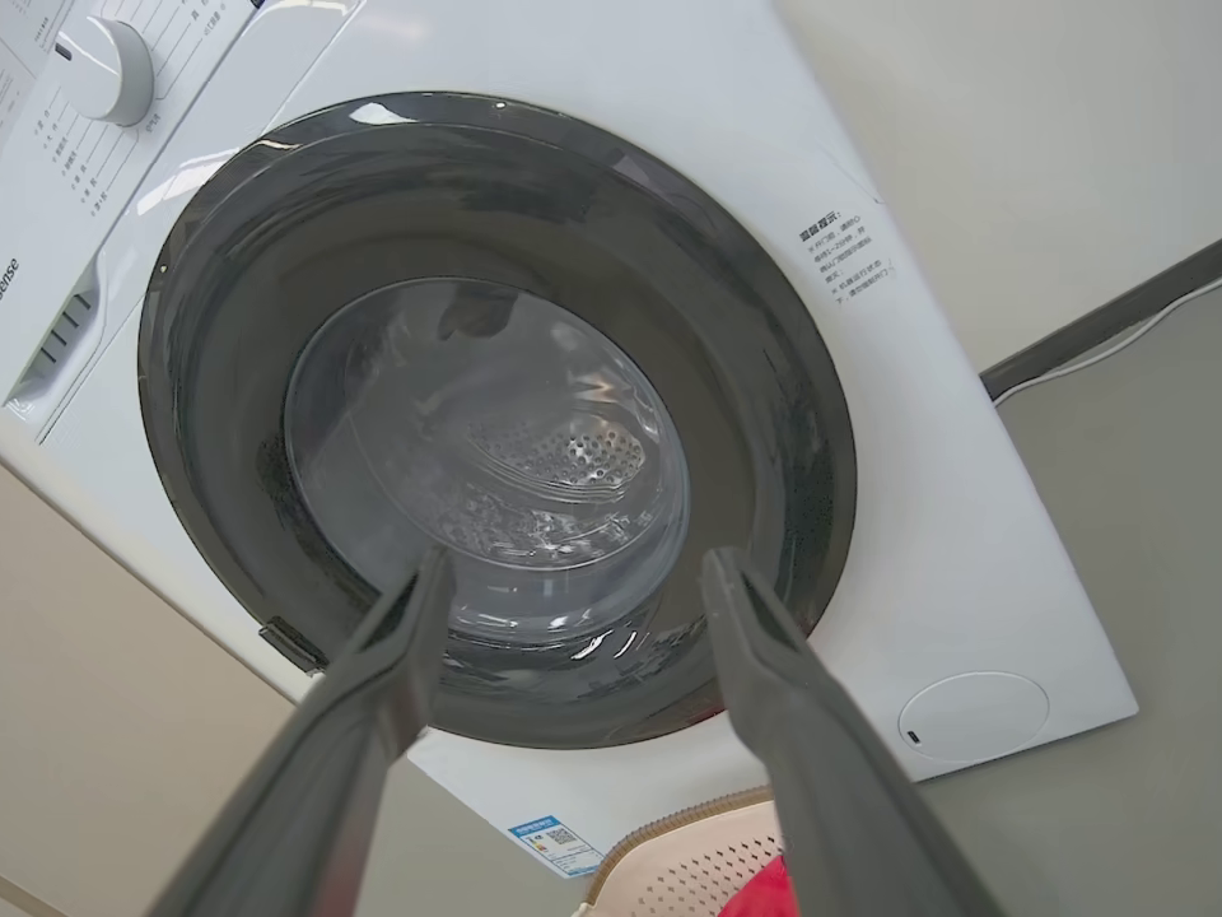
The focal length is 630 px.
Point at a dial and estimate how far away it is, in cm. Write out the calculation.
Pixel: (103, 59)
Edge pixels: (50, 58), (152, 80)
Apparent size = √((152 − 50)² + (80 − 58)²) = 104 px
Actual size ≈ 5.6 cm
Distance from the camera = focal length × actual size ÷ apparent size = 630 × 5.6 ÷ 104 = 33.9 cm
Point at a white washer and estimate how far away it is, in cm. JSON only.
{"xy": [618, 135], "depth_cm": 30.8}
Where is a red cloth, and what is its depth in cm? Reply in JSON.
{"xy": [765, 887], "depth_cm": 47.6}
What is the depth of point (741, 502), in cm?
37.1
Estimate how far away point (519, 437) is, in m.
0.46
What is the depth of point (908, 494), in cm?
38.1
